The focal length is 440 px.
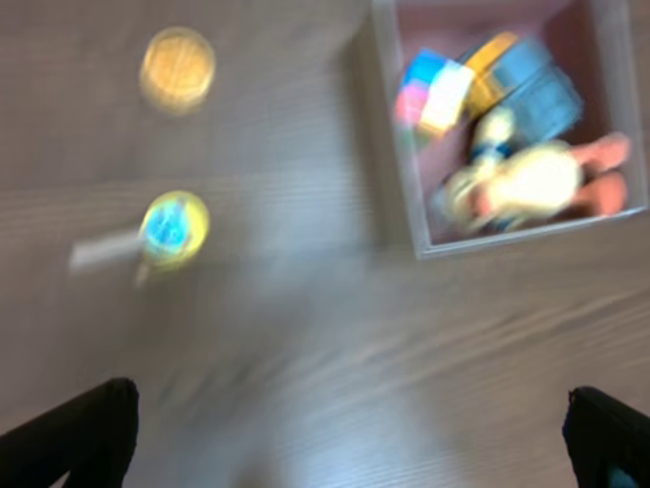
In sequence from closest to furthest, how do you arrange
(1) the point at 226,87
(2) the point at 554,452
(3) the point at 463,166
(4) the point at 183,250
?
1. (4) the point at 183,250
2. (1) the point at 226,87
3. (3) the point at 463,166
4. (2) the point at 554,452

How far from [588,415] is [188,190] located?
336 millimetres

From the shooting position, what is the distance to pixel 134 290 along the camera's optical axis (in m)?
0.362

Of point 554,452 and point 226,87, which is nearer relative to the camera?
point 226,87

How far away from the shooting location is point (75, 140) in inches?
13.90

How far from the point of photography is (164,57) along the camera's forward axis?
337 millimetres

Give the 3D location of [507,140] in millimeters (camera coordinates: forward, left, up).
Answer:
(364, -155, 88)

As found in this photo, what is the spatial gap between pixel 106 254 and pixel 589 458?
1.172ft

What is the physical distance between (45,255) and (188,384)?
15.0 centimetres

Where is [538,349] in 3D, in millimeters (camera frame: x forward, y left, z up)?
(420, -211, -104)

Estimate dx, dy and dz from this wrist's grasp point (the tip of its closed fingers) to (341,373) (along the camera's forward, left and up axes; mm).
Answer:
(295, -10, -81)

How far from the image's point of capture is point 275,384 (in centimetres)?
38.1

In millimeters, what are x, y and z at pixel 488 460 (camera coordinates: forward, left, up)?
(414, -159, -210)

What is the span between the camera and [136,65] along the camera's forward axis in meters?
0.358

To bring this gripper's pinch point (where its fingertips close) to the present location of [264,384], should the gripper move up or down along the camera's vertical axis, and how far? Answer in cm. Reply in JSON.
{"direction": "down", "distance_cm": 8.6}

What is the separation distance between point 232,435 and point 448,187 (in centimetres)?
28.5

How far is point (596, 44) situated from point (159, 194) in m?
0.380

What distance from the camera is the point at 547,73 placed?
1.113ft

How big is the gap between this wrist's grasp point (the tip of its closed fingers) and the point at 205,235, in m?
0.285

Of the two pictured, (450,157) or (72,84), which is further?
(450,157)

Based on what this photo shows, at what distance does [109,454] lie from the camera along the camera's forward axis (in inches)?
3.42

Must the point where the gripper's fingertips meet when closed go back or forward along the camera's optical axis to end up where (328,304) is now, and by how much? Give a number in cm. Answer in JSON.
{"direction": "forward", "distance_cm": 29.2}

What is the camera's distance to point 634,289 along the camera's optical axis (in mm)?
436

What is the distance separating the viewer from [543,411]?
1.387 feet

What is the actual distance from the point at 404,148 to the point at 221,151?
0.154m

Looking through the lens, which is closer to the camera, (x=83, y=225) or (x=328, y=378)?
(x=83, y=225)

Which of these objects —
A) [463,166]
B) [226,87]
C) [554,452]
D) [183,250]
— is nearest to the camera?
[183,250]
